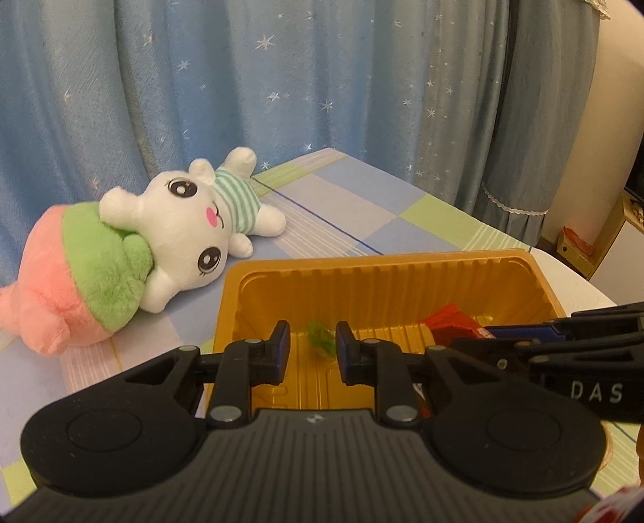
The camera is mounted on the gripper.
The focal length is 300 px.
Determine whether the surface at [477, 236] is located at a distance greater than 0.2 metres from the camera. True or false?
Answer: True.
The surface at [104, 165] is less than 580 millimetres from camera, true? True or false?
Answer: True.
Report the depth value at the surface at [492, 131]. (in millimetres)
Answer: Roughly 995 millimetres.
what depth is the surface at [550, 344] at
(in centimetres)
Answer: Roughly 9.1 centimetres.
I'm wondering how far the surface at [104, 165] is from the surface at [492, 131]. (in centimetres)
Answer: Roughly 127.1 centimetres.
